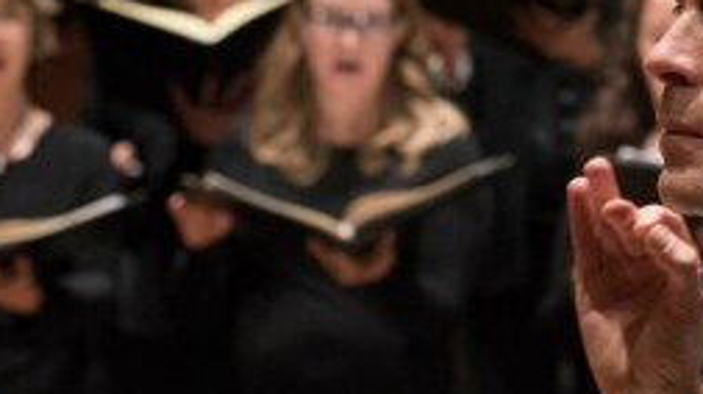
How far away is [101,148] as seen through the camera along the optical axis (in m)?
5.51

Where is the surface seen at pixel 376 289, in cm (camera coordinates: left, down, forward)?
(-5, 19, 518)

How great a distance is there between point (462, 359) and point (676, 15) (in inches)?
150

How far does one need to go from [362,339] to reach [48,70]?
3.11 m

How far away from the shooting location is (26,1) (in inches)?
220

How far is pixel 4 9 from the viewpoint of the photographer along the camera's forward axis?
5.53 metres

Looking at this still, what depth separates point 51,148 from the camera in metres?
5.47

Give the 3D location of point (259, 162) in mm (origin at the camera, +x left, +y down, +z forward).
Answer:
(190, -72, 5367)

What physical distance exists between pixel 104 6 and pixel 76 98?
2428 mm

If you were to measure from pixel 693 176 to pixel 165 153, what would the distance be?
4196 mm

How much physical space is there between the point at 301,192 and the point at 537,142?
2.33 feet

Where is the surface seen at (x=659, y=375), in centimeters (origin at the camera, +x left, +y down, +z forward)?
(-25, 14, 206)

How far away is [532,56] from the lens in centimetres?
562

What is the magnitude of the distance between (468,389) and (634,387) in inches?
143

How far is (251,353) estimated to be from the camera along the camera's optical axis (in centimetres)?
517

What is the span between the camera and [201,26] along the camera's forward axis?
18.6ft

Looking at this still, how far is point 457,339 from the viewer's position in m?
5.43

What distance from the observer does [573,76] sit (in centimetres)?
568
